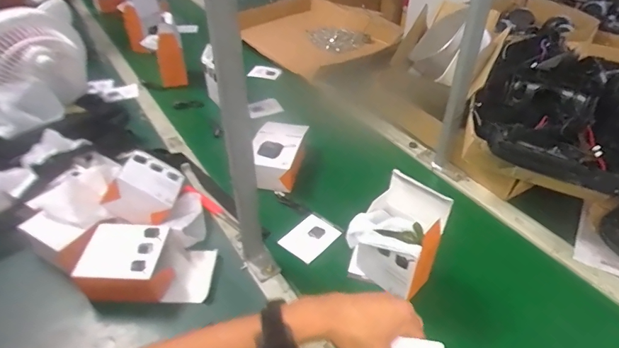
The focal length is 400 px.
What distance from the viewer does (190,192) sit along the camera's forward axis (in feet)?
2.347

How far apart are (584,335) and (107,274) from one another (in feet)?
2.478

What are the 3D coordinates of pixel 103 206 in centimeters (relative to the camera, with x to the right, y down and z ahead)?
(-31.2, 4.9, 61.0)

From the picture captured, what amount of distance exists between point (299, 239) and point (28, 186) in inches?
17.63

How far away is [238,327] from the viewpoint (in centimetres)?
38.7

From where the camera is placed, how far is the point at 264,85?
3.707 ft

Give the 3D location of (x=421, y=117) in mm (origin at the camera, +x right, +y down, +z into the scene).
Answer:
(249, -126, 902)

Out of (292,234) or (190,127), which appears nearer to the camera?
(292,234)

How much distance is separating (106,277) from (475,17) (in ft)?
2.191

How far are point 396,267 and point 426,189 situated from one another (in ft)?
0.387

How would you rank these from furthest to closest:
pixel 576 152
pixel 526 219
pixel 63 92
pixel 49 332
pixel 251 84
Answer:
pixel 251 84
pixel 63 92
pixel 526 219
pixel 576 152
pixel 49 332

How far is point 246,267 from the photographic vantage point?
63.1 centimetres

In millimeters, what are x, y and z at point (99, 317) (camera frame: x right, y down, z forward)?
(-297, 203, 572)

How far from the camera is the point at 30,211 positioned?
0.647m

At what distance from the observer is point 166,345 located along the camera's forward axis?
375mm

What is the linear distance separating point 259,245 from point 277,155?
0.189 m

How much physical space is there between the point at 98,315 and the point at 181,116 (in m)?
0.535

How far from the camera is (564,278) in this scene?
69.9cm

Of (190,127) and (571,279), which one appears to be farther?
(190,127)

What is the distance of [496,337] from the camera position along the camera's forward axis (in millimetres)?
725

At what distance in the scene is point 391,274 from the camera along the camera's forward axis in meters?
0.577

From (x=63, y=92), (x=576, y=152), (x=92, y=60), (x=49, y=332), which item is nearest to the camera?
(x=49, y=332)

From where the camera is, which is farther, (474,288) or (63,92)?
(63,92)
